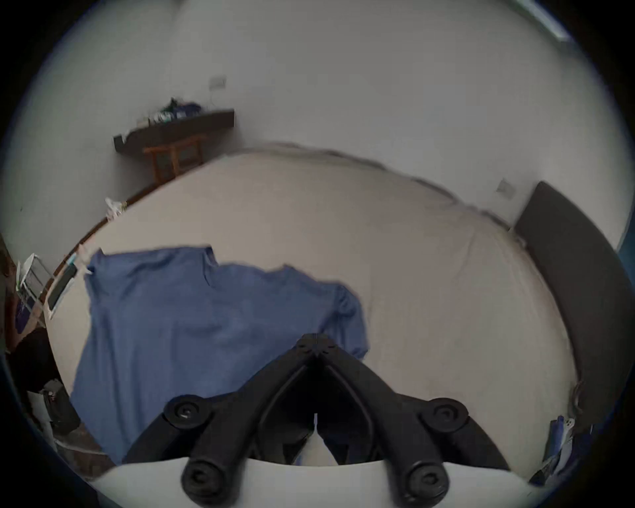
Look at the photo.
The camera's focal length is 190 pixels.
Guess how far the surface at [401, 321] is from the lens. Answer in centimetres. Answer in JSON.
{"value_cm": 30.1}

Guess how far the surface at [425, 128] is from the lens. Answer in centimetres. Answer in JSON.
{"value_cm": 81.5}

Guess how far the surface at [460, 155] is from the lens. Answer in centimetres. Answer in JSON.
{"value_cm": 82.7}

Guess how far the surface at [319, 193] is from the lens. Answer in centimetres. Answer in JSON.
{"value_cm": 61.2}

